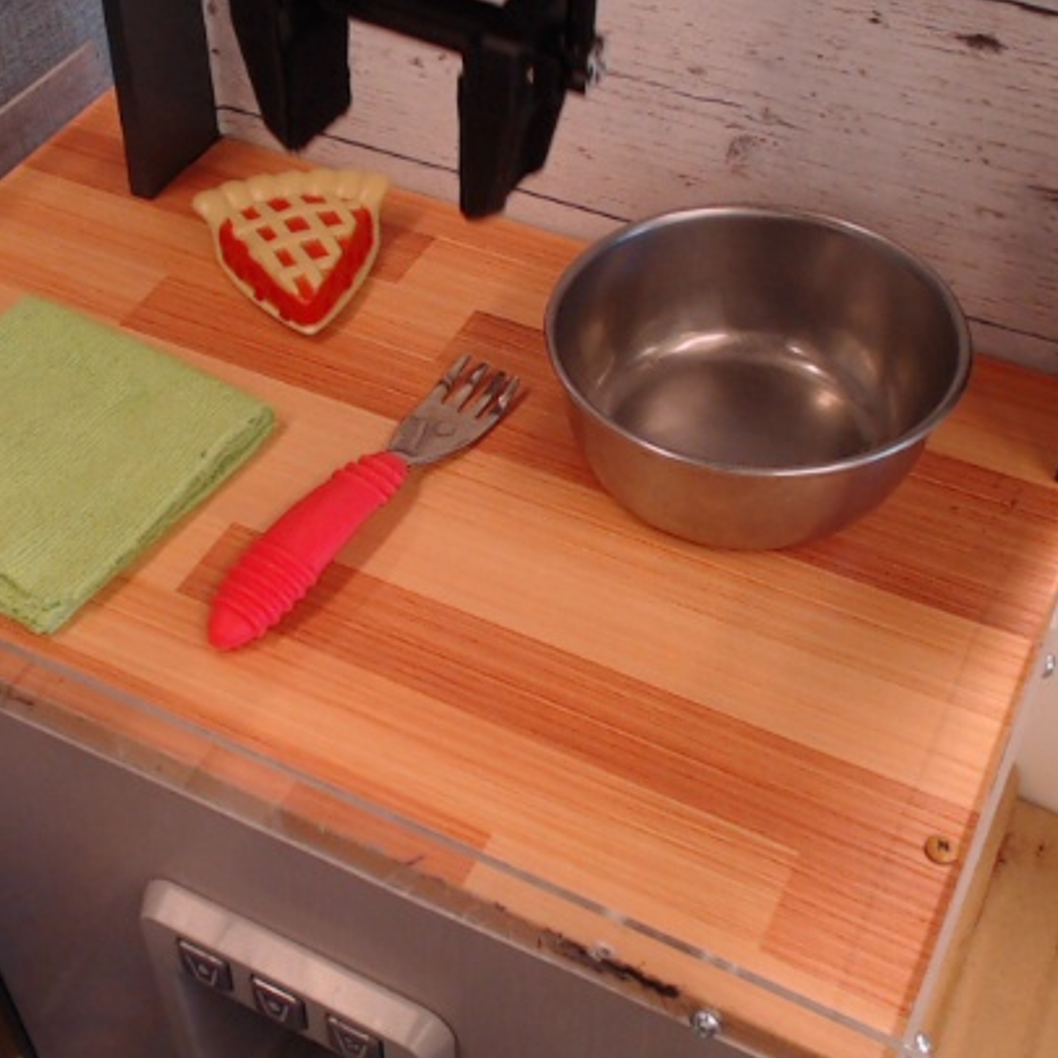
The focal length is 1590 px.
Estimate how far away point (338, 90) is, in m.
0.409
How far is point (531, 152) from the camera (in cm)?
38.6
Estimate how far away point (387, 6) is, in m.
0.363
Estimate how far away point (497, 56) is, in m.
0.343
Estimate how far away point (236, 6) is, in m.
0.374
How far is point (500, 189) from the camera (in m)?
0.370
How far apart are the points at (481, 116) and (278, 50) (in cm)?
5.7
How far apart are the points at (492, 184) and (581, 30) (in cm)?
4.3
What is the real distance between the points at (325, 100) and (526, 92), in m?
0.075
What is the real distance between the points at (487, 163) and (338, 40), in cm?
6.3
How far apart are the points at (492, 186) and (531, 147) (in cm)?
2.2
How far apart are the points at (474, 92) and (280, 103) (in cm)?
6.0
